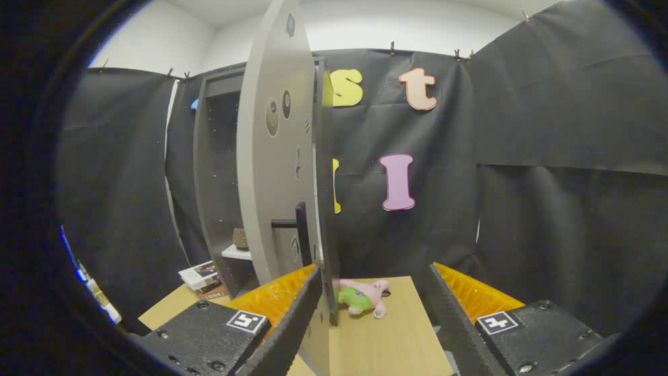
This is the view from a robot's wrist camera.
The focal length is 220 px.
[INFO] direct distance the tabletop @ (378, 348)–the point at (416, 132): 111.0 cm
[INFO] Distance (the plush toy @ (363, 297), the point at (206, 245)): 100.1 cm
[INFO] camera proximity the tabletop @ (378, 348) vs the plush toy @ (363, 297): the tabletop
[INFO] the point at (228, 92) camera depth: 55.5 cm
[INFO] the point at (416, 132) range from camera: 104.3 cm
